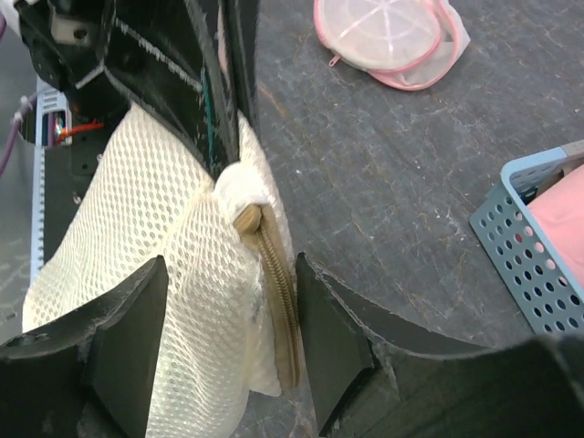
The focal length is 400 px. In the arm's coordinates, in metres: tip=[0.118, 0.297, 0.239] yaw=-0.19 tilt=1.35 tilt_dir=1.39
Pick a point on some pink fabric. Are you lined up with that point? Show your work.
Pink fabric: pixel (577, 210)
Going straight down, the gripper lands at: (231, 264)
Gap right in the picture ≈ 0.283 m
Gap up in the picture ≈ 0.103 m
Picture right, in the arm's axes = (cos(yaw), sin(yaw)) = (cos(-0.19), sin(-0.19)) = (0.982, -0.189)
Picture up, in the arm's axes = (-sin(yaw), cos(yaw)) = (0.189, 0.982)
Move = gap right × picture right + gap up × picture up = 0.283 × (0.982, -0.189) + 0.103 × (0.189, 0.982) = (0.297, 0.048) m
New position = tip + move = (0.118, 0.297) + (0.297, 0.048) = (0.415, 0.345) m
Distance to move = √(0.297² + 0.048²) = 0.301 m
Lined up (within 0.02 m)? 0.301 ≥ 0.02, so no
